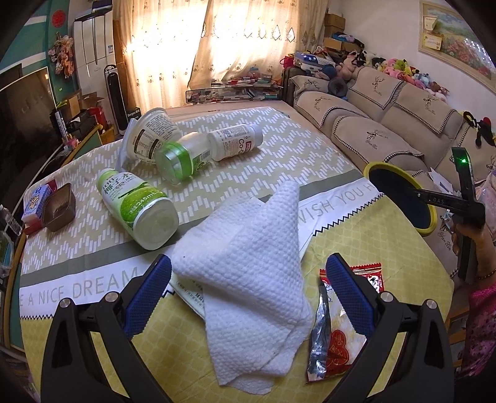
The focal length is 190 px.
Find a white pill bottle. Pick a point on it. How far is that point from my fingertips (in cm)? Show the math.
Where the fingertips would meet: at (246, 254), depth ≈ 13.1 cm
White pill bottle: at (229, 142), depth ≈ 26.1 cm
Forward = object depth - fingertip depth = 26.1 - 13.1 = 13.0 cm
Right of the fingertips ≈ -2.3 cm
Down from the fingertips ≈ -12.3 cm
Straight-line distance = √(forward² + right² + down²) = √(13.0² + (-2.3)² + (-12.3)²) = 18.0 cm
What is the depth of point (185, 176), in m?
0.24
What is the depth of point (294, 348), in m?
0.10
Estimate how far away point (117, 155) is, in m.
0.28
